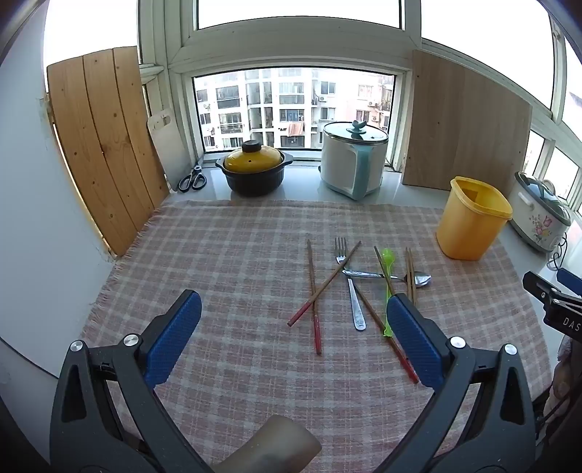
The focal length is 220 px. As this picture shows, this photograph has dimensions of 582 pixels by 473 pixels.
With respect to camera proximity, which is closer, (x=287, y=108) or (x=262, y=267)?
(x=262, y=267)

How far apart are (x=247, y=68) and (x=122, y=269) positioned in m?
0.626

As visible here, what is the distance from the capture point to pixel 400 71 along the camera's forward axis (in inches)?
18.30

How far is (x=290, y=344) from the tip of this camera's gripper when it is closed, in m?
0.196

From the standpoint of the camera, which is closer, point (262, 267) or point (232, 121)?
point (262, 267)

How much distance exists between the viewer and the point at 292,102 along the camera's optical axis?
61.2 centimetres

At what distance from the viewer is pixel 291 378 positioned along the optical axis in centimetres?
24.5

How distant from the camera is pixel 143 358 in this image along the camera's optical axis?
5.7 cm

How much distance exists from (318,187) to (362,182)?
0.475 feet

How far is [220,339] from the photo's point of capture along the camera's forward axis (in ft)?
0.934

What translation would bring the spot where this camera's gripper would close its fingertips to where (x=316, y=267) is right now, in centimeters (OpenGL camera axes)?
(4.2, -3.1, -25.3)

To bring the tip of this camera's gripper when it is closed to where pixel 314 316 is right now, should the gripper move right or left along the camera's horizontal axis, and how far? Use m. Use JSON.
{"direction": "right", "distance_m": 0.034}

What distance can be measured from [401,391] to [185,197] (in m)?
0.640

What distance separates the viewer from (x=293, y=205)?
518 mm

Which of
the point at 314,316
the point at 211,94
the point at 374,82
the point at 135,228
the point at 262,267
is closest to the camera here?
the point at 314,316

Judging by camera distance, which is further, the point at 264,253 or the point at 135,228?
the point at 135,228

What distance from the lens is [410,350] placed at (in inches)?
3.00

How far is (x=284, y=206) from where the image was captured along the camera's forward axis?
0.516 metres

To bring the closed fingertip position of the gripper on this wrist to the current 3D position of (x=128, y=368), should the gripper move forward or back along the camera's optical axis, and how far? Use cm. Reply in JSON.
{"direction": "back", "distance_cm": 8.3}

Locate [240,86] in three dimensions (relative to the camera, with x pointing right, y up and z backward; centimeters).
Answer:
(-16.0, 44.1, -57.8)

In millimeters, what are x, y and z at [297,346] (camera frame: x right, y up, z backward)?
(7, -161, -279)

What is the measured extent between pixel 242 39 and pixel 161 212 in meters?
0.515

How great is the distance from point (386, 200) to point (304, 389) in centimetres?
47.0

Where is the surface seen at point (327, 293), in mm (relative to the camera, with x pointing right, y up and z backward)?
(57, -102, -344)

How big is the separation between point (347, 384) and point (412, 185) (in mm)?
574

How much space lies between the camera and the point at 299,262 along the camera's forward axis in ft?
1.290

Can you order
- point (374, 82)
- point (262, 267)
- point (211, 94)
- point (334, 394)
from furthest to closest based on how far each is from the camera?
point (211, 94) > point (374, 82) > point (262, 267) > point (334, 394)
